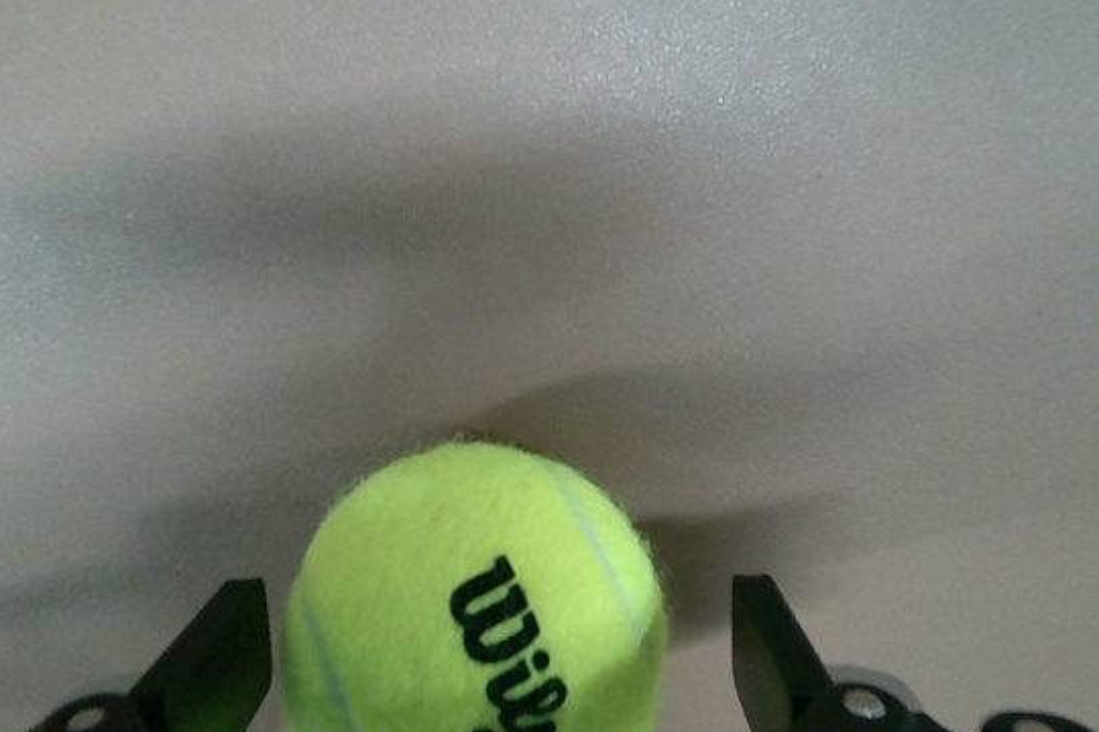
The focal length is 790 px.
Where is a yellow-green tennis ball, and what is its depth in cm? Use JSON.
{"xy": [473, 639], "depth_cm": 12.2}
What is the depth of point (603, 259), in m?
0.161
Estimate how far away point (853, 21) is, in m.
0.153
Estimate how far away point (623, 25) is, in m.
0.152
